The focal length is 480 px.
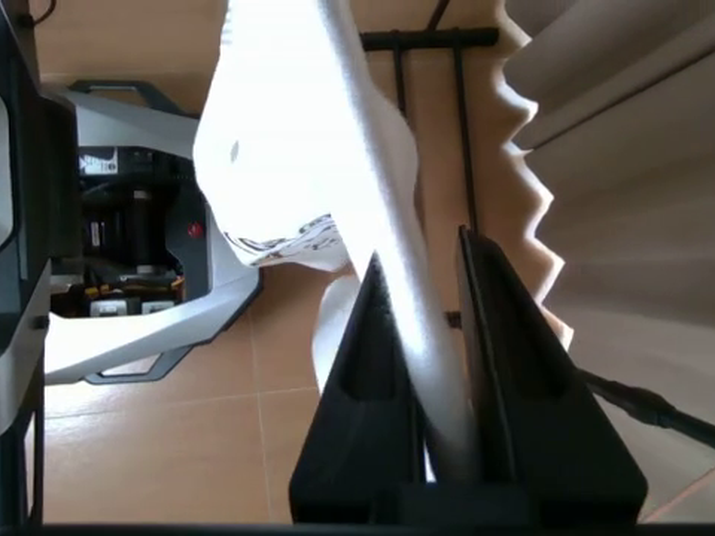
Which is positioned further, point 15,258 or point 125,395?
point 125,395

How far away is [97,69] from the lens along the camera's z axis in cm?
123.4

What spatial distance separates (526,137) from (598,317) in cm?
50.4

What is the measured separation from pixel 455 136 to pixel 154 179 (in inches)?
29.52

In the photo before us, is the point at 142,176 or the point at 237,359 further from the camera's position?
the point at 237,359

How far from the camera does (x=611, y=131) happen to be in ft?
3.13

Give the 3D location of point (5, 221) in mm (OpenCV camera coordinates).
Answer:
(-236, -32, 344)

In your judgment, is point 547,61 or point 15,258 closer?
point 15,258

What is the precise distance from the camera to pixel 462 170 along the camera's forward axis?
1.29 metres

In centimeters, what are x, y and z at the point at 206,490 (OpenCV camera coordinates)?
(-39.5, 58.6, 130.4)

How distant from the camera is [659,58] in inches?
29.71

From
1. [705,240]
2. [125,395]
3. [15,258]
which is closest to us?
[15,258]

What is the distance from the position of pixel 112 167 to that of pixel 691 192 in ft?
3.49

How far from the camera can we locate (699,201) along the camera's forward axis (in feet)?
2.46

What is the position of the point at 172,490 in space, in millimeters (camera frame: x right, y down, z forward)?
(-481, 582, 1300)

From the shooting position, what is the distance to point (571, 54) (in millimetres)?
1034

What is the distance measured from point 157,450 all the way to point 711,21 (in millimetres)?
1462

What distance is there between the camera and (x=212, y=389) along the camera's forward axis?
1.30 metres

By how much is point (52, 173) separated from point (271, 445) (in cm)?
105.9

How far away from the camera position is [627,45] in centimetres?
88.6

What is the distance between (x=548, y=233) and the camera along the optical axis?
1.30 m

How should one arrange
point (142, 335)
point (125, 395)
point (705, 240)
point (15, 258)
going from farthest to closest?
point (125, 395), point (142, 335), point (705, 240), point (15, 258)

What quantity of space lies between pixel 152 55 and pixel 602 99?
1.06 metres
